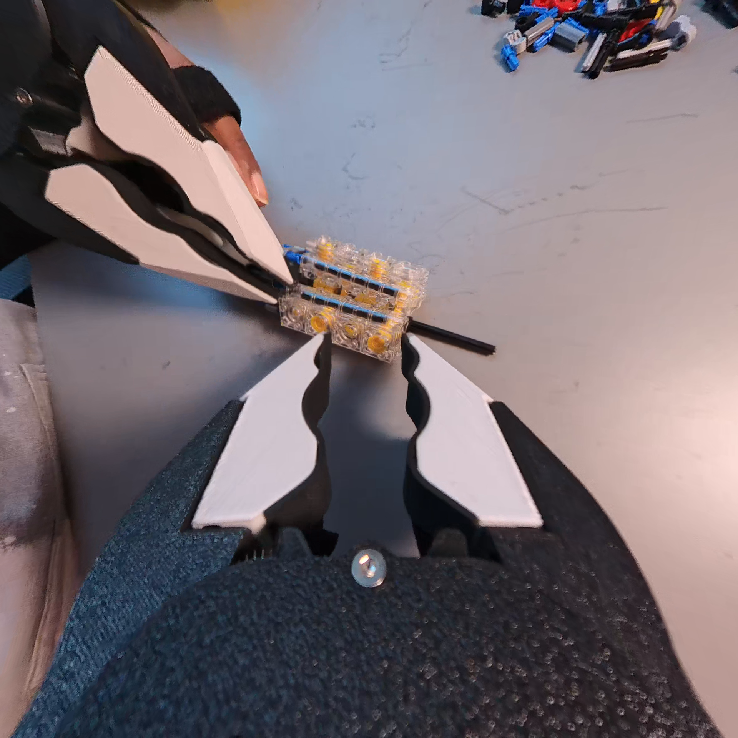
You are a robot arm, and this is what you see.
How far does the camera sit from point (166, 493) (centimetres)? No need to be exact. Estimated at 7 cm.
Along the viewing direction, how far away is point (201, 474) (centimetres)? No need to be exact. 7 cm from the camera.
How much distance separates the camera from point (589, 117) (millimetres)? Approximately 168 mm.
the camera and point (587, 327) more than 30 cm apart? no
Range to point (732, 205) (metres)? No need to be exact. I'd estimate 0.14 m.
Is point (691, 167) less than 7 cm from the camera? no
